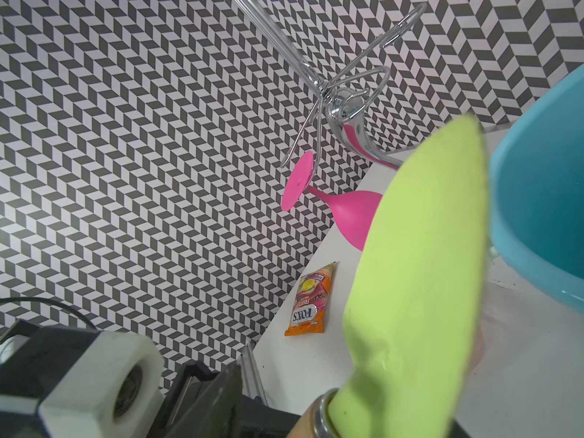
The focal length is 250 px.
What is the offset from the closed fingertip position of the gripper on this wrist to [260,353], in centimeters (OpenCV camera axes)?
(-8.7, 26.6, 52.0)

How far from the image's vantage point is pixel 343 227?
1.021 ft

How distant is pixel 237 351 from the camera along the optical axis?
0.742 meters

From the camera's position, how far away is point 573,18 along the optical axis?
0.312 m

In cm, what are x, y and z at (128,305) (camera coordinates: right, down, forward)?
(-42.2, 21.2, 63.7)

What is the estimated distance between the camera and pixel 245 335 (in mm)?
746

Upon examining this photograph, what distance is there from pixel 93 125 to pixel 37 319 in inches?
16.24

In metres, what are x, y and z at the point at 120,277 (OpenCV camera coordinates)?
(-0.433, 0.141, 0.624)

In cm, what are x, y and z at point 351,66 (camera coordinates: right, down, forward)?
(7.7, -18.1, 31.9)

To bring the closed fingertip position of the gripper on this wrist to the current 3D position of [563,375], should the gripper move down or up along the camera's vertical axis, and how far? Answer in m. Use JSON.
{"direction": "down", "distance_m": 0.084}

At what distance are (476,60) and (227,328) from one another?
81.9cm

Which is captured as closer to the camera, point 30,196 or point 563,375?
point 563,375

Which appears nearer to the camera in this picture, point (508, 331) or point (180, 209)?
point (508, 331)

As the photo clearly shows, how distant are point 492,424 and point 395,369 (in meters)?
0.294

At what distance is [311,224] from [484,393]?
570mm

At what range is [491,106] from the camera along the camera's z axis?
18.30 inches

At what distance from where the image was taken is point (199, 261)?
0.681 meters

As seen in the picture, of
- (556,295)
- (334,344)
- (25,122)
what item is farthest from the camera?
(25,122)

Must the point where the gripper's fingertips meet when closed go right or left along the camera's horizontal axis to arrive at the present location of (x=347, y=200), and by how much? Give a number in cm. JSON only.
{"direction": "right", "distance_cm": 6.3}

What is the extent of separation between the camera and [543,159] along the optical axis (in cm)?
19.8

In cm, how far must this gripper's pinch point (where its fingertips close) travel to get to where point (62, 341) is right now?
9.7

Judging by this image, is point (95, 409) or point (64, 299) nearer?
point (95, 409)

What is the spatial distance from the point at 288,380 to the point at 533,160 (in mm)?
501

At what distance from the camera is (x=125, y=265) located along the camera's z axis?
62.4cm

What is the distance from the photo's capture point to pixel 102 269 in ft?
1.999

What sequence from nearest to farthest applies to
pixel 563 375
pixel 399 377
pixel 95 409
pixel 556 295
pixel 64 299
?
pixel 399 377
pixel 95 409
pixel 556 295
pixel 563 375
pixel 64 299

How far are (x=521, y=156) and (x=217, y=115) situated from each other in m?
0.636
